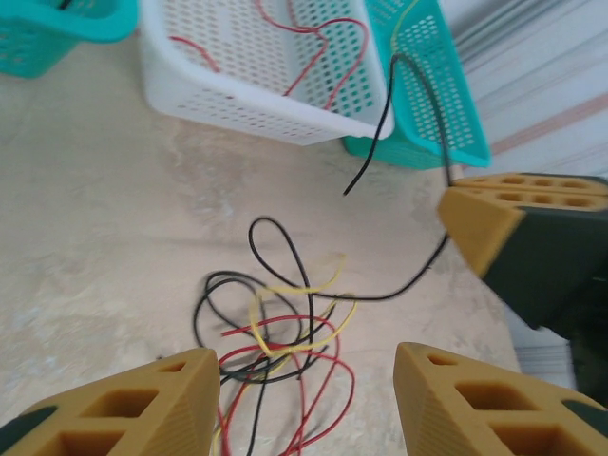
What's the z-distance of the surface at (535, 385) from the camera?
Estimated at 2.7in.

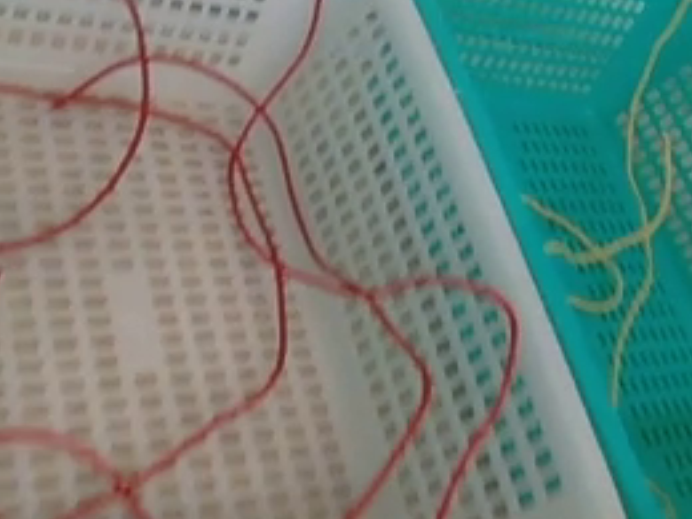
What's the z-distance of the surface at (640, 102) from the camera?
Estimated at 27.3in.

